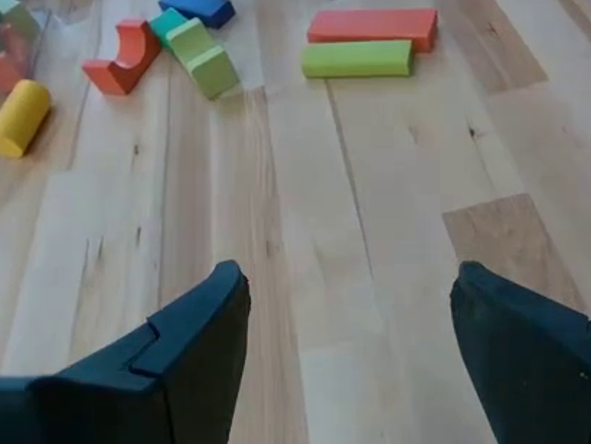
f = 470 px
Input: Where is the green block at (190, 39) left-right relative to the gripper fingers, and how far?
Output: 10.0 cm to the left
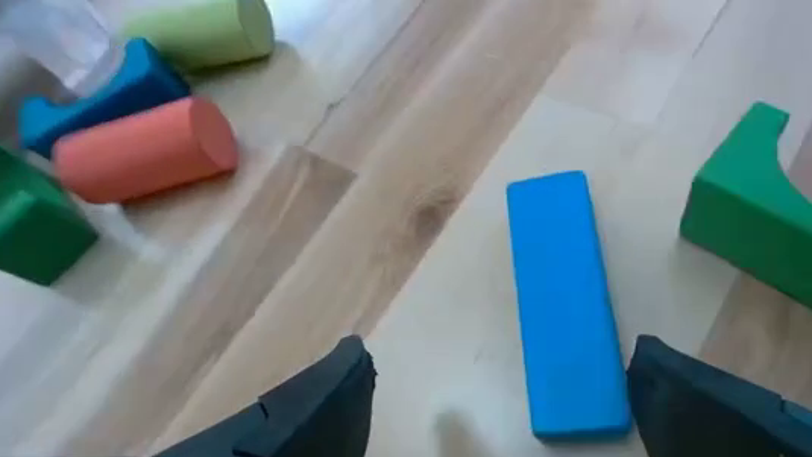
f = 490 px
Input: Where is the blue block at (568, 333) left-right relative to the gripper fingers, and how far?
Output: 2.0 cm to the right
